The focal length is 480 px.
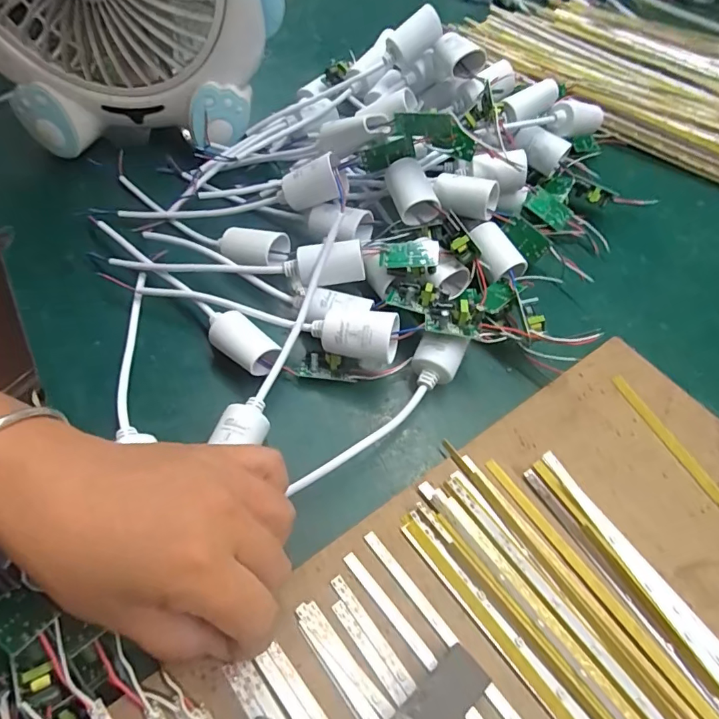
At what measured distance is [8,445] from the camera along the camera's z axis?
0.623ft

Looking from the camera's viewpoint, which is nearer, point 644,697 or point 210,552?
point 210,552

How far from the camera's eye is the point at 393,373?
31.7 centimetres

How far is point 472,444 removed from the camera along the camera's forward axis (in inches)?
11.23

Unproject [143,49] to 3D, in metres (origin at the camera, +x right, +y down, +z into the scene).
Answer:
(-0.171, -0.245, 0.379)

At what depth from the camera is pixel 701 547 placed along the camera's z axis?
0.844 feet

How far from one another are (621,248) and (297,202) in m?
0.261

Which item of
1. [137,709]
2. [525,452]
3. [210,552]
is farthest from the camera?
[525,452]

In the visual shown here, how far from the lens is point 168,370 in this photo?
1.016 feet

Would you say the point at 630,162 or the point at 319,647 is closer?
the point at 319,647

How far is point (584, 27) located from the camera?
56.1 cm

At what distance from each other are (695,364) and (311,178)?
29.9 centimetres

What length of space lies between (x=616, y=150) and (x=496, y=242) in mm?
220

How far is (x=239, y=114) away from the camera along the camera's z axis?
1.334 ft

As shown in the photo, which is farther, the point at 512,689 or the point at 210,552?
the point at 512,689

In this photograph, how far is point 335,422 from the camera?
299 mm

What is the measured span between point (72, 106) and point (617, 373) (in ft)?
1.550

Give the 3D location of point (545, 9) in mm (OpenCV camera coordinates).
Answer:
(226, -424, 579)

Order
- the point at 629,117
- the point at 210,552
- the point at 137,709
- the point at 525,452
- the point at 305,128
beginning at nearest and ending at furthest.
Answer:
the point at 210,552
the point at 137,709
the point at 525,452
the point at 305,128
the point at 629,117

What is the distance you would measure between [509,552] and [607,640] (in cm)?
5.7

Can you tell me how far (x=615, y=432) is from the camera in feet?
0.968

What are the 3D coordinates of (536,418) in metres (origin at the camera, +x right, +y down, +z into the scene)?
(0.110, 0.037, 0.297)

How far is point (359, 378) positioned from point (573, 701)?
0.632 ft
